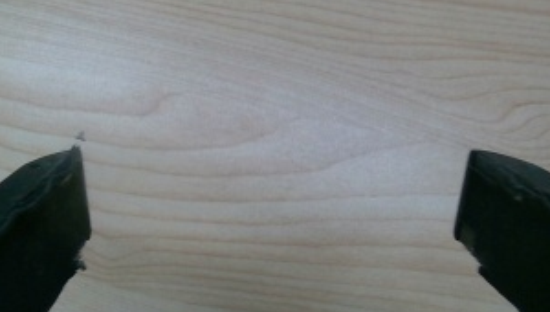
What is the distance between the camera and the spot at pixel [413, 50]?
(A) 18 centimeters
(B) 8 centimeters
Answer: A
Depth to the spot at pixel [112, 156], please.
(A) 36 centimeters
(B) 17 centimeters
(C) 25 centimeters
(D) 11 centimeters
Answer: B
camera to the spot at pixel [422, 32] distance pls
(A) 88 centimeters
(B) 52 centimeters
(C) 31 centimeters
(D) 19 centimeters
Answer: D
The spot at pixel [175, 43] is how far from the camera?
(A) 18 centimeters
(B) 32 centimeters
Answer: A
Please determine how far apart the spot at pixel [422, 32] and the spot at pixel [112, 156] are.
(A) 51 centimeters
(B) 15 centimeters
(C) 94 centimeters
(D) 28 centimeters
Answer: B
